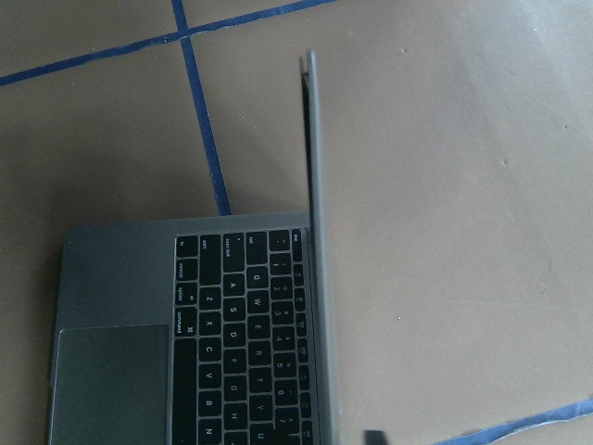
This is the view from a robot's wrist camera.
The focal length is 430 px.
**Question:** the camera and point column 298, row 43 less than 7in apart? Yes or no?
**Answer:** no

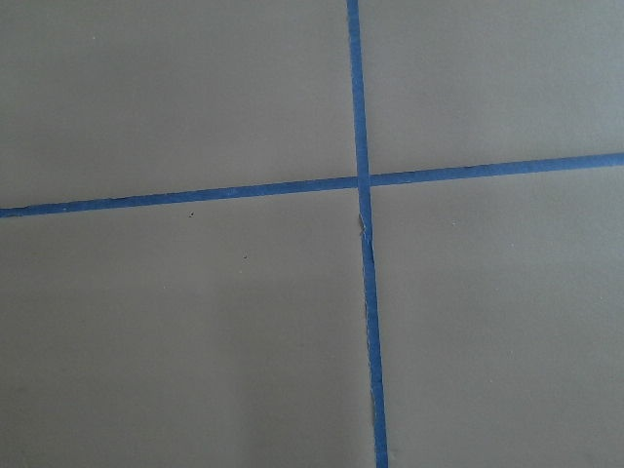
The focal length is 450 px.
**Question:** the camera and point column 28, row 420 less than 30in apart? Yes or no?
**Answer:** yes

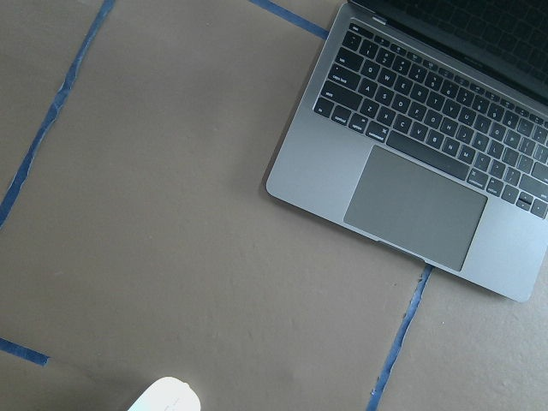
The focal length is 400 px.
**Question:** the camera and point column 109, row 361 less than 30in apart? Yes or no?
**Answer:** yes

